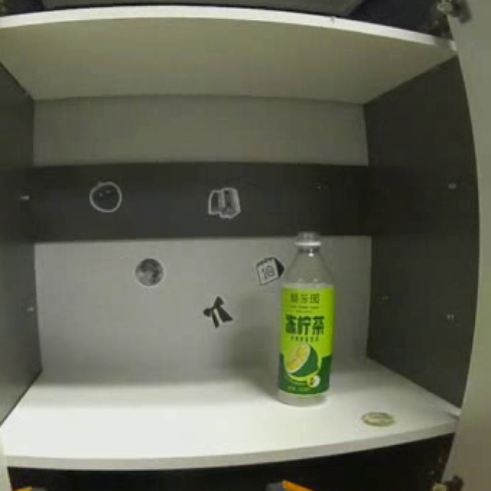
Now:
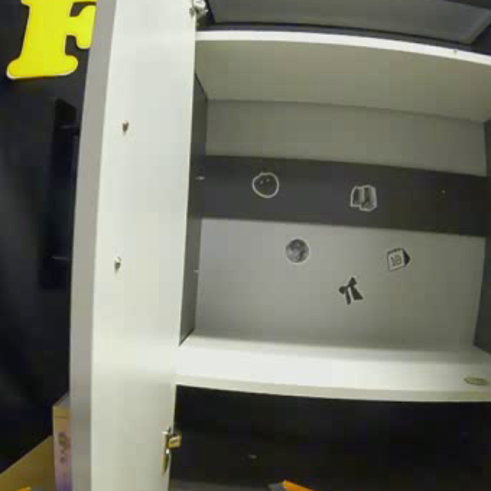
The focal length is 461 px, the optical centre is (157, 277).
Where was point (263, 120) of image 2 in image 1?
[101, 120]
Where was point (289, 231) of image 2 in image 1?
[138, 250]
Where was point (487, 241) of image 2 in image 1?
[374, 241]
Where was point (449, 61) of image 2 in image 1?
[322, 31]
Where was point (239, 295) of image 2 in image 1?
[85, 331]
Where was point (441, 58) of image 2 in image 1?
[311, 28]
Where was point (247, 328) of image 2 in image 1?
[100, 370]
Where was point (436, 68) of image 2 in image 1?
[306, 41]
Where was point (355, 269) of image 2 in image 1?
[221, 287]
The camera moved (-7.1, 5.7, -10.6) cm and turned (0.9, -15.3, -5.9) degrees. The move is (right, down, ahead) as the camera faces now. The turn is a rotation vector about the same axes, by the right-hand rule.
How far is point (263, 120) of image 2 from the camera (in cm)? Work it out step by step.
In image 1: (101, 120)
Lens distortion: too large to triangulate
Depth by eye ≈ 73.1 cm
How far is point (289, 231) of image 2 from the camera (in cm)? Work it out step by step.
In image 1: (138, 250)
Lens distortion: too large to triangulate
Depth by eye ≈ 73.0 cm
